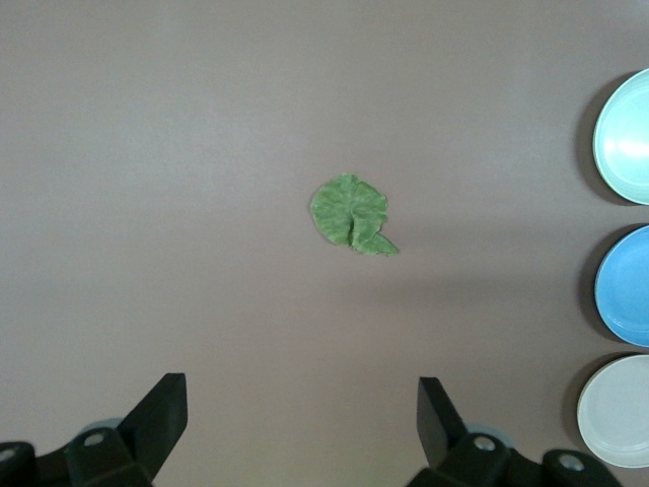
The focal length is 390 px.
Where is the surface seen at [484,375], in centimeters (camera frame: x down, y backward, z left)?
(21.2, -64.7, -25.9)

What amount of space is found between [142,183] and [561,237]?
2.153 feet

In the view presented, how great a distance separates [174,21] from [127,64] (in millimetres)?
94

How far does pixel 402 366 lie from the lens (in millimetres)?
644

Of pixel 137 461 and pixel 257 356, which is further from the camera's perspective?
pixel 257 356

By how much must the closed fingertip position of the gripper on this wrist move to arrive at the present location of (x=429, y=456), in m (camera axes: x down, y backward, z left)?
(0.009, 0.030, -0.045)

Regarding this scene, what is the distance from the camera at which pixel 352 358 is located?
2.106 feet

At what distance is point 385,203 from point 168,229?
1.111 feet

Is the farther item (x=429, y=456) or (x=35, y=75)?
(x=35, y=75)

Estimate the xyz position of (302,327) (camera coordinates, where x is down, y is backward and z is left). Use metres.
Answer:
(0.128, -0.634, 0.040)

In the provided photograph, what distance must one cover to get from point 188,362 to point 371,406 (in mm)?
312

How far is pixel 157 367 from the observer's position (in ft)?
2.115

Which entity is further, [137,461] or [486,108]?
[486,108]

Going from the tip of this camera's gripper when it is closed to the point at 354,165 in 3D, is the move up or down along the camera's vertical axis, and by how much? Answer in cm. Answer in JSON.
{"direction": "up", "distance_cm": 18.6}

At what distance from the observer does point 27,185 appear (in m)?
0.600

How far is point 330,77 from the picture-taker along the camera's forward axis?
22.75 inches

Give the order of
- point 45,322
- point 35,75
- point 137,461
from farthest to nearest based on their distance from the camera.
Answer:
1. point 45,322
2. point 35,75
3. point 137,461

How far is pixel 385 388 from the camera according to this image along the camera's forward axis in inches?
25.58

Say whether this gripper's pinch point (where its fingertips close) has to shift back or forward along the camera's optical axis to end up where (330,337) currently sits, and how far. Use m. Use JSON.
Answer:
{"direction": "forward", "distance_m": 0.472}

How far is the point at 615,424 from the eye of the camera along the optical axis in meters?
0.650

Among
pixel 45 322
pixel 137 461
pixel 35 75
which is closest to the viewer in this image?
pixel 137 461

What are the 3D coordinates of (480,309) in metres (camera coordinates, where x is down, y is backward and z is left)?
(0.100, -0.630, -0.245)

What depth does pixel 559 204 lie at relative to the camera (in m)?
0.605

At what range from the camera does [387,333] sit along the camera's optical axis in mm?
636

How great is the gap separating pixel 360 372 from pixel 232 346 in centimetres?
21.3

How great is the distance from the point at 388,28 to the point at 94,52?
0.432 m

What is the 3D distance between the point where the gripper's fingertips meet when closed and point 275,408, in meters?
0.538
